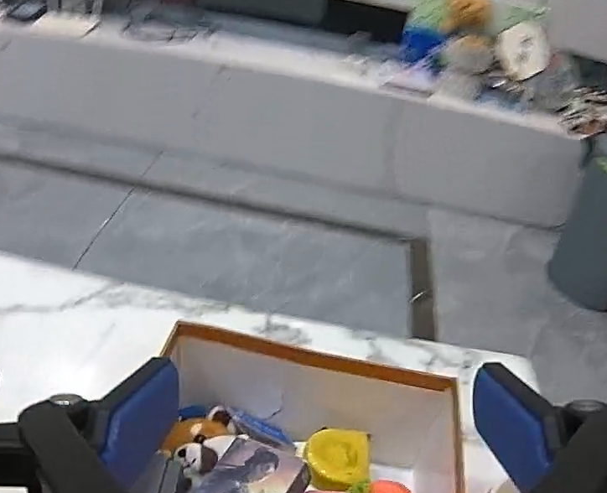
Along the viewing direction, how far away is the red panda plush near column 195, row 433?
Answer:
426 millimeters
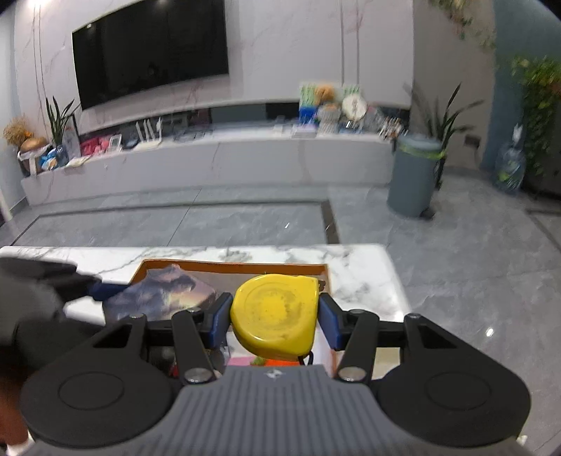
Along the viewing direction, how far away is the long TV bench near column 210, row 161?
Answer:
1474 millimeters
